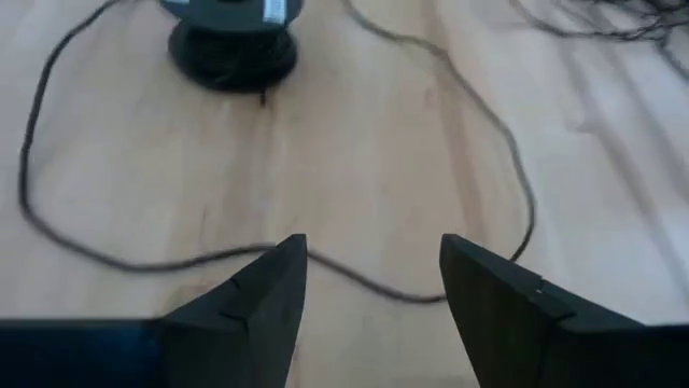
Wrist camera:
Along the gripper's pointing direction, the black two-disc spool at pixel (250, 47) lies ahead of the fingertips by 89 millimeters.
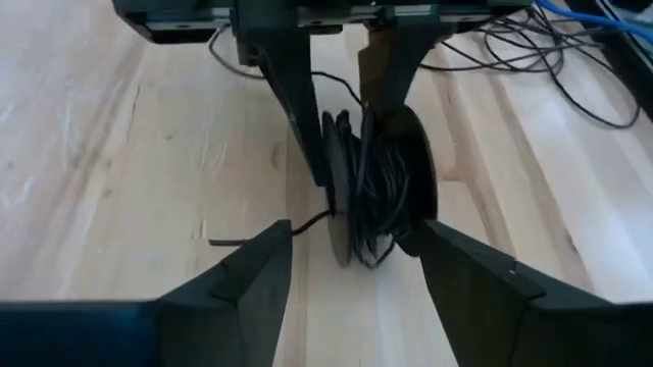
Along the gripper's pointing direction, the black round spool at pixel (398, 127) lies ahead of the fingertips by 42 millimeters.
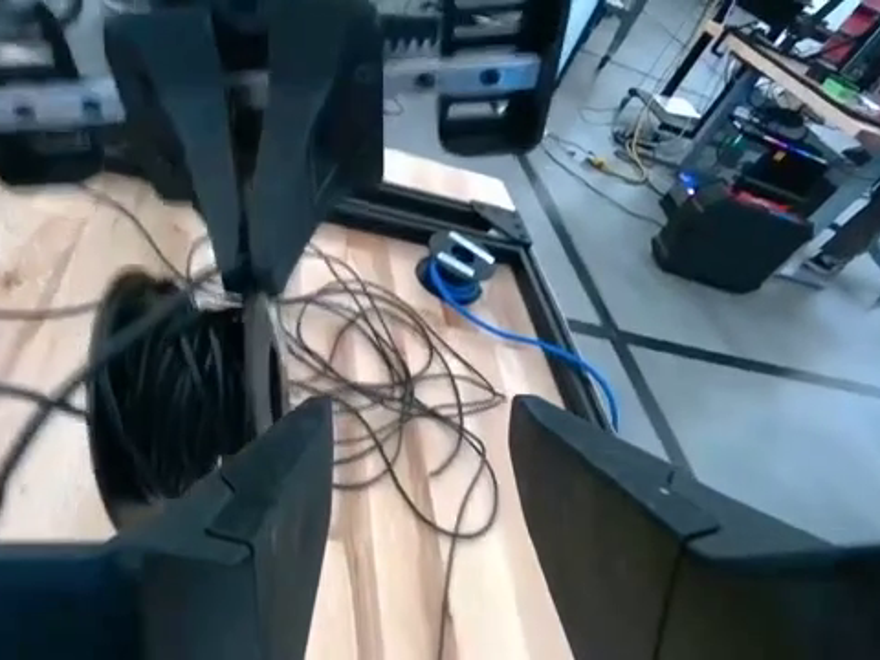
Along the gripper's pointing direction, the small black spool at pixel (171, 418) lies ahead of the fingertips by 12 millimeters.
